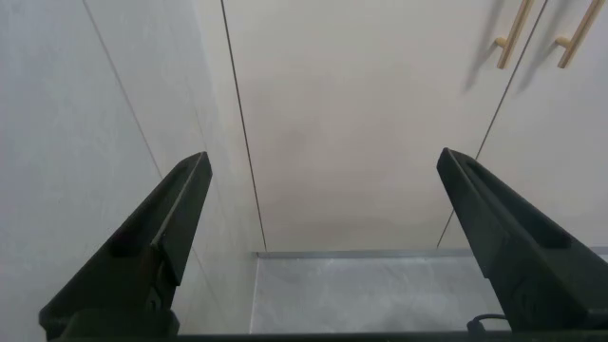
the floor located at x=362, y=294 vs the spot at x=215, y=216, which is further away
The floor located at x=362, y=294

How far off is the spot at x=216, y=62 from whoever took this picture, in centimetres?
45.3cm

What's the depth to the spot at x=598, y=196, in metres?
0.635m

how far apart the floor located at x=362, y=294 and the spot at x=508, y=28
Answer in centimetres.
59.0cm

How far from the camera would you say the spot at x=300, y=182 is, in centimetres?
61.0cm

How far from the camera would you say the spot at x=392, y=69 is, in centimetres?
44.7cm

